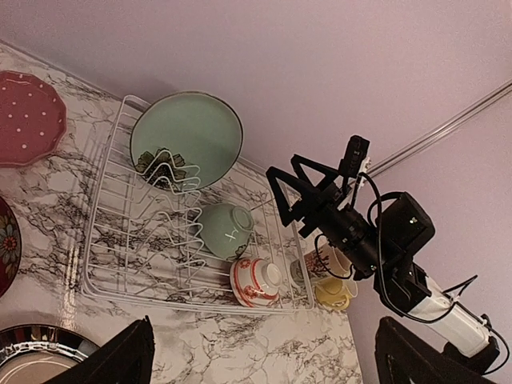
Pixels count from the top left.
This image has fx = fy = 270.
* **the dish rack seen at [148, 258] lateral offset from jaws:** left 18.2 centimetres
* **remaining TCP advance to the smooth pale green cup seen at [228, 223]:** 34.7 centimetres
* **the smooth pale green cup seen at [228, 223] sideways distance from gripper:** left 6.0 centimetres
* **fingertip approach distance the dish rack seen at [148, 258]:** 25.8 centimetres
